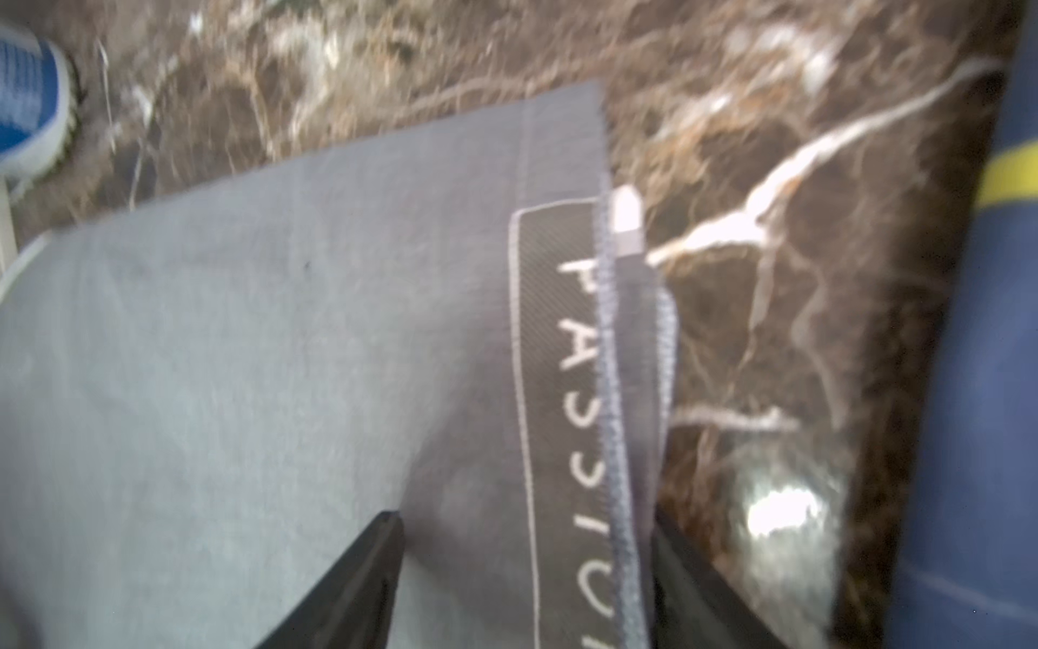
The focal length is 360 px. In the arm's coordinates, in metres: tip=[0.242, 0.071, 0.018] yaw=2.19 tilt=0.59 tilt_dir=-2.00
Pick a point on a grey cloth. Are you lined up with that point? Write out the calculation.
Grey cloth: pixel (257, 379)
Going straight down, the gripper lands at: (521, 526)
Gap right in the image ≈ -0.087 m
Gap up in the image ≈ 0.035 m
Image right, in the arm's axes = (cos(yaw), sin(yaw)) = (cos(2.19), sin(2.19)) = (-0.580, 0.814)
Image up, in the arm's axes = (-sin(yaw), cos(yaw)) = (-0.814, -0.580)
Move = gap right × image right + gap up × image up = -0.087 × (-0.580, 0.814) + 0.035 × (-0.814, -0.580) = (0.022, -0.091) m
Goal = tip + move = (0.242, 0.071) + (0.022, -0.091) = (0.264, -0.020) m
Distance to move = √(0.022² + (-0.091)²) = 0.094 m
Lined up (within 0.02 m)? 0.094 ≥ 0.02, so no
